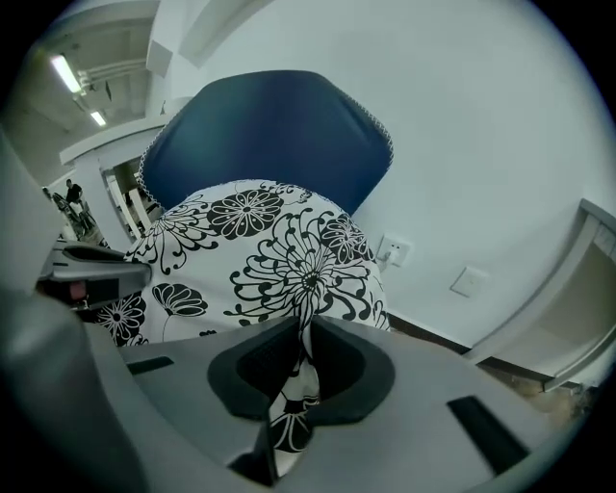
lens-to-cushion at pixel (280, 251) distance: 0.140 meters.
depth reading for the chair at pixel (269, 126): 0.208 meters.
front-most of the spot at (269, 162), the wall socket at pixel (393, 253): The spot at (269, 162).
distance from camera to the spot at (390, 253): 0.421 meters.
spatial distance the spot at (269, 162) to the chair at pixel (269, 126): 0.065 meters.
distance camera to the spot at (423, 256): 0.371 meters.
